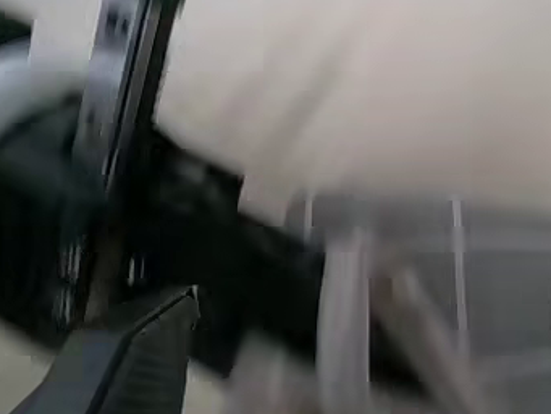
viewer distance to the spot at (36, 159): 137 mm
camera proximity the spot at (97, 67) vs the spot at (341, 180): The spot at (97, 67)
the spot at (147, 16) depth: 131 mm
